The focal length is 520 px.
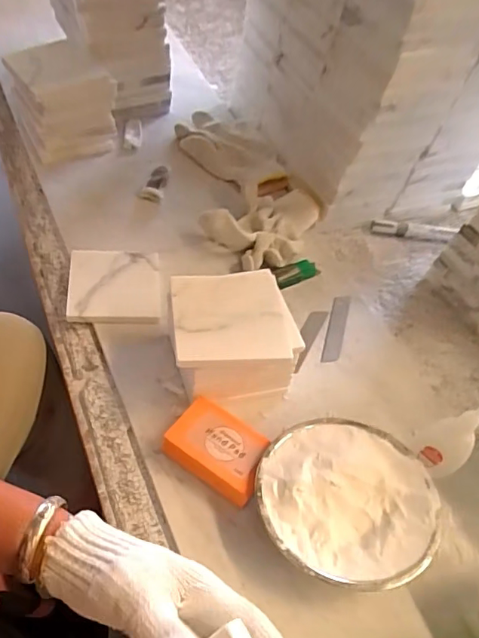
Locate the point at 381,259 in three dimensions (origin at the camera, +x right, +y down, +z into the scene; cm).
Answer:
(17.0, -6.0, 72.8)

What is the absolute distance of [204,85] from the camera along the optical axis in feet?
3.077

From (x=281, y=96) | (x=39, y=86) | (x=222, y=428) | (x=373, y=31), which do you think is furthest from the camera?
(x=281, y=96)

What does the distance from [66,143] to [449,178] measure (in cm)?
50.0

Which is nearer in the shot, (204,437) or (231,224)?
(204,437)

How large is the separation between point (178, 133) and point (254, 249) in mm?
263

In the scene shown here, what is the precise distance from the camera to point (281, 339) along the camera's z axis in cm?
48.4

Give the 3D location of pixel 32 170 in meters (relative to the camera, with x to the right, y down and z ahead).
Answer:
(-0.287, -0.190, 0.741)

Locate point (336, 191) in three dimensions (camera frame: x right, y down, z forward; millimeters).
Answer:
(107, -137, 705)

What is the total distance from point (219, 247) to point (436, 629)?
474 millimetres

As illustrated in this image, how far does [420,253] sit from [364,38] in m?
0.251

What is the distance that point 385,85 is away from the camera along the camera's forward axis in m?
0.616

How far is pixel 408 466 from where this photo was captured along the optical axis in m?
0.463

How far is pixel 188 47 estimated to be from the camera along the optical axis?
3.376ft

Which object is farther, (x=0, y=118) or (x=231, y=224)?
(x=0, y=118)

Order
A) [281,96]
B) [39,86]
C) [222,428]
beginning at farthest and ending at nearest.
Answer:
[281,96] → [39,86] → [222,428]

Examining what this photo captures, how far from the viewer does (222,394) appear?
50.6cm

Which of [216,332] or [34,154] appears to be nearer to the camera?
[216,332]

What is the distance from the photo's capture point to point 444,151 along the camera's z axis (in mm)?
728

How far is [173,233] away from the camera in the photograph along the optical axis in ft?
2.245

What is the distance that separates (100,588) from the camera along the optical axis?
10.11 inches

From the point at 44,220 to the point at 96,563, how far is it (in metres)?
0.514

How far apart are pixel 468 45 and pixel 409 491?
44.3cm
